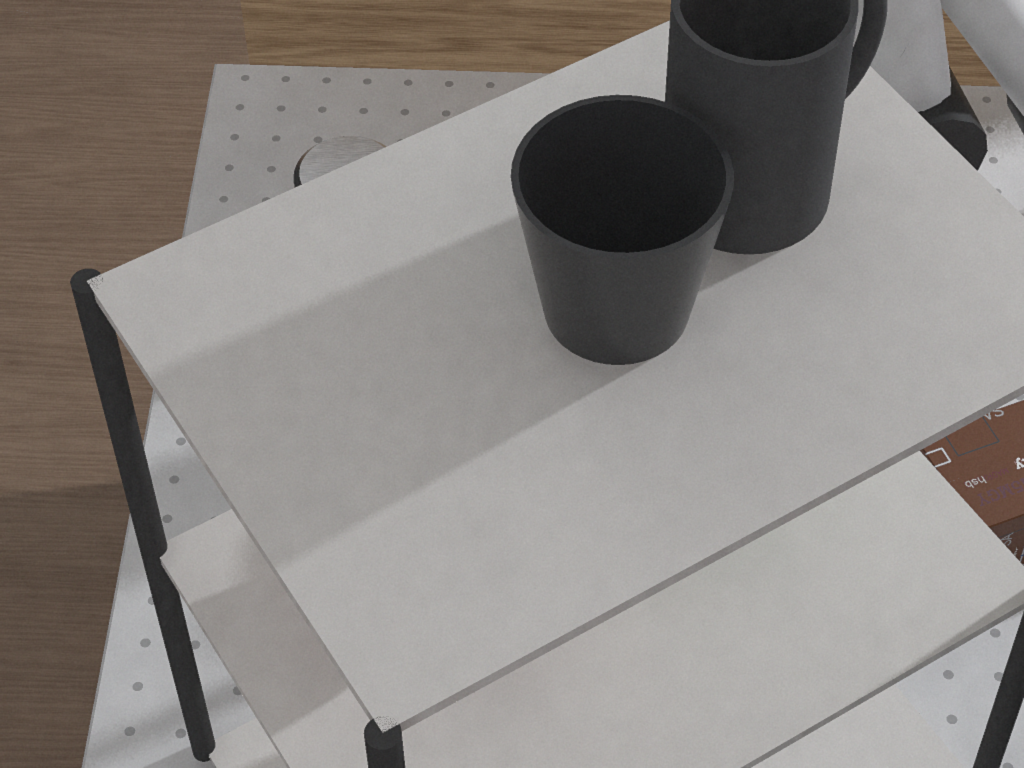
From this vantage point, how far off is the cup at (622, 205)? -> 90cm
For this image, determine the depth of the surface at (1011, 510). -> 126cm
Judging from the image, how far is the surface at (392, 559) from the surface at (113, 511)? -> 144cm
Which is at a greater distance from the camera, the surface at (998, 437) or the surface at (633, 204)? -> the surface at (998, 437)
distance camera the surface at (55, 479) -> 225cm
